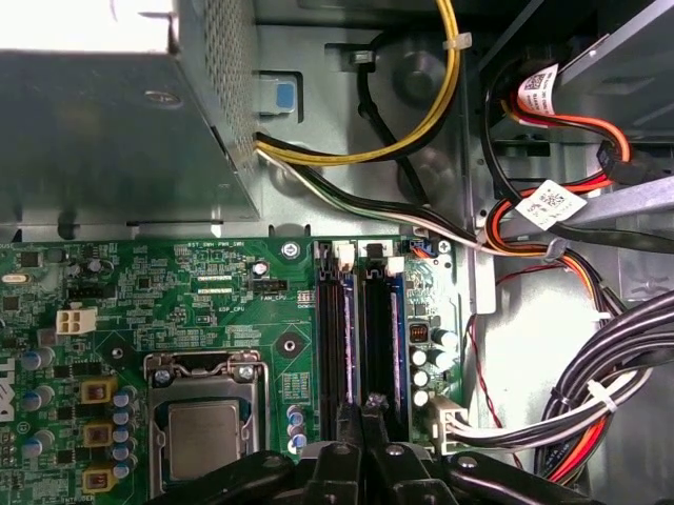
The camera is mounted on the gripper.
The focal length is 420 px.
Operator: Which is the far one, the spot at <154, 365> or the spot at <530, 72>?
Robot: The spot at <154, 365>
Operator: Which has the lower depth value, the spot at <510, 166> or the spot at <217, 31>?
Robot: The spot at <217, 31>
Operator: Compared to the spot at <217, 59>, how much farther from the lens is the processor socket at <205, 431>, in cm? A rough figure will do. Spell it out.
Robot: Ten centimetres
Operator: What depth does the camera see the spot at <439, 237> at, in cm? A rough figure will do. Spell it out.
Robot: Twenty centimetres
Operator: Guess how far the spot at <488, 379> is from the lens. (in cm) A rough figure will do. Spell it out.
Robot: Twenty-one centimetres
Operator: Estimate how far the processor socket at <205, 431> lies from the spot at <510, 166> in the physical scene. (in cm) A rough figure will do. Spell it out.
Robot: Nineteen centimetres
